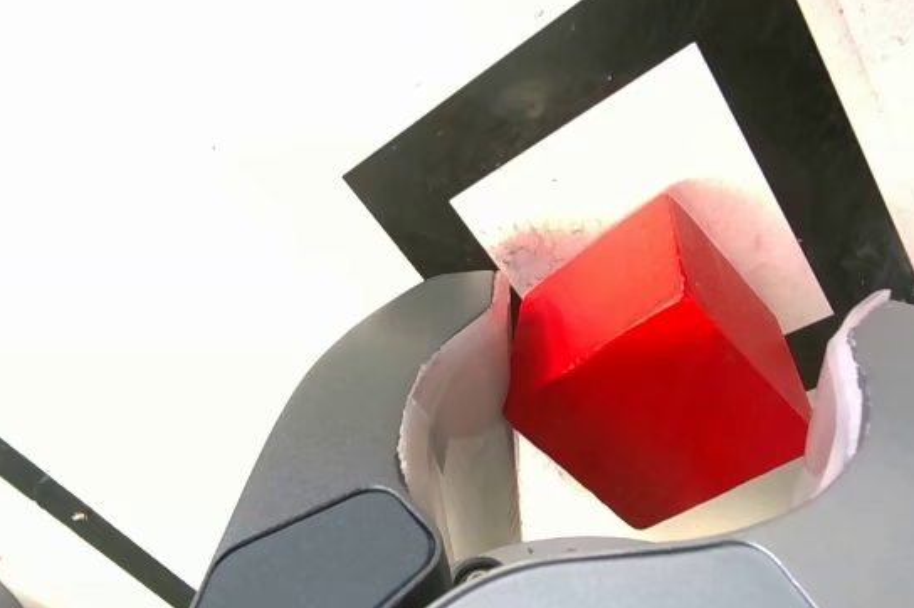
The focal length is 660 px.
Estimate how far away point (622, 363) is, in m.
0.109
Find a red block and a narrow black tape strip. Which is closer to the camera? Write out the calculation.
Red block: pixel (654, 380), depth: about 10.9 cm
Narrow black tape strip: pixel (173, 590), depth: about 26.1 cm
Comparison: 10.9 < 26.1
Closer: red block
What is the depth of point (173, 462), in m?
0.218
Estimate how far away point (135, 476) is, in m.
0.225
